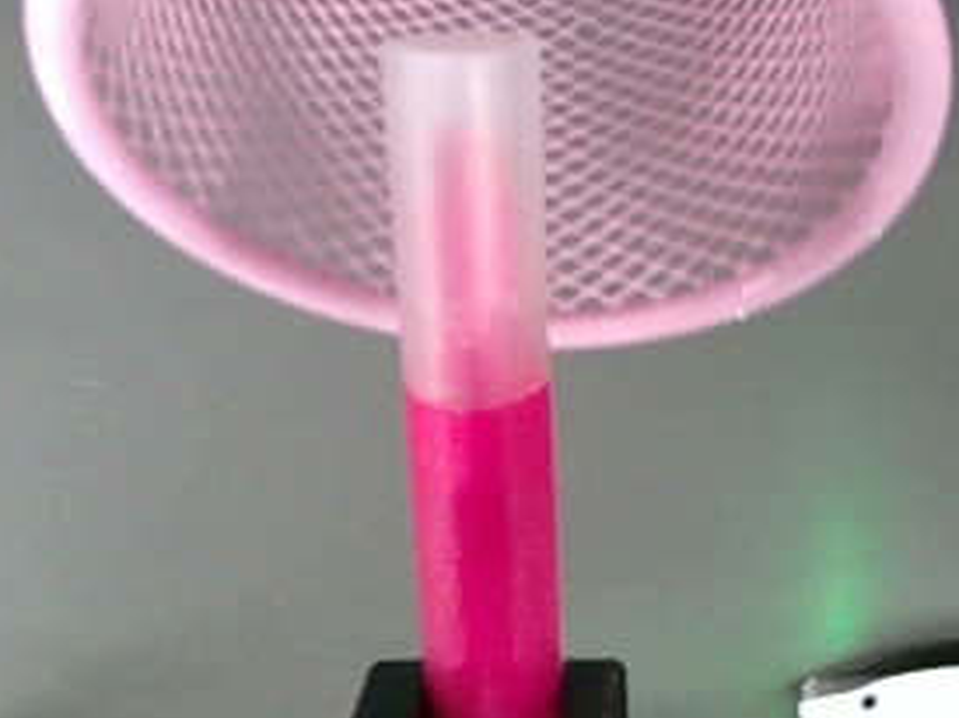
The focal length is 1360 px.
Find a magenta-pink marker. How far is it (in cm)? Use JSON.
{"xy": [474, 590], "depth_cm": 13.7}
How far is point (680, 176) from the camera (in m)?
0.170
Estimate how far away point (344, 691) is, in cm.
71.1
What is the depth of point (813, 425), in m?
0.407
